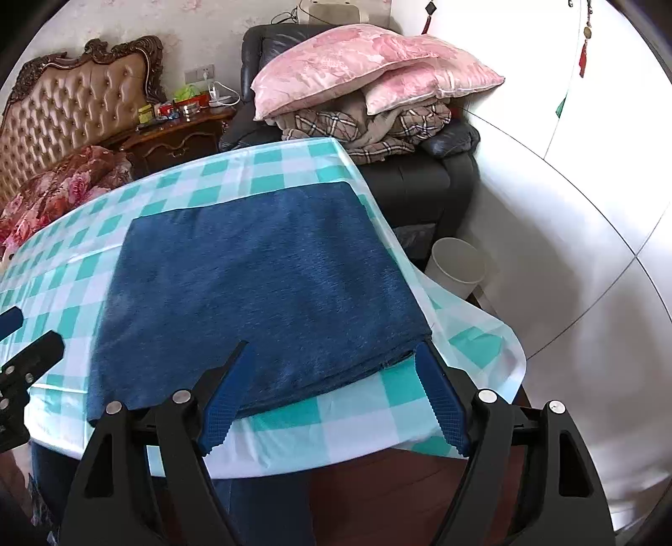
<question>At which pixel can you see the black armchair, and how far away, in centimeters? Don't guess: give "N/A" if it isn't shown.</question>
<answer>(x=420, y=177), 75.3 centimeters</answer>
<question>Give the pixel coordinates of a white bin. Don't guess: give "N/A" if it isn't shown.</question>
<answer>(x=458, y=267)</answer>
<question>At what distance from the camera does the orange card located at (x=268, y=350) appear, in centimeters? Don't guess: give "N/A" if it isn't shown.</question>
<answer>N/A</answer>
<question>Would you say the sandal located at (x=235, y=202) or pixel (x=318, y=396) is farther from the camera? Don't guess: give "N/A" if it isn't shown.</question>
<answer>N/A</answer>
